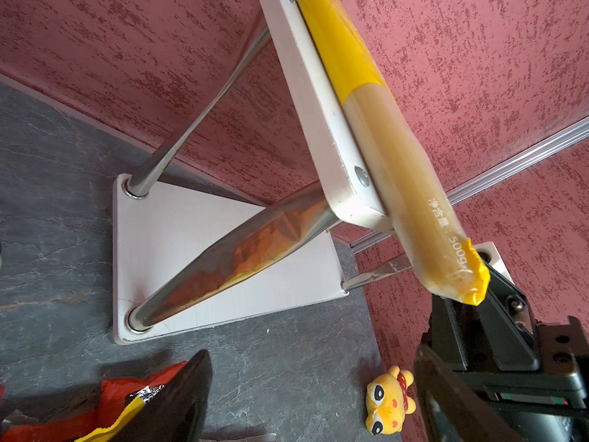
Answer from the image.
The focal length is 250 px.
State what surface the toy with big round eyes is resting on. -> The floor
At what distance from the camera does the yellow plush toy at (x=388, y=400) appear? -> 0.557 m
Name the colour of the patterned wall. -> Pinkish red
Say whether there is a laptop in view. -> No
